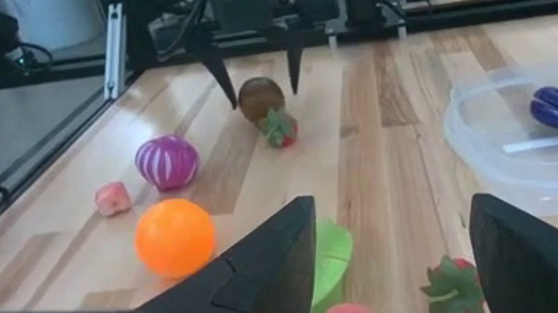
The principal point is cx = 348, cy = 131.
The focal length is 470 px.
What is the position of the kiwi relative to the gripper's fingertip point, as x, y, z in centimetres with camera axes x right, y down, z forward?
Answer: (-10.1, -5.4, 38.3)
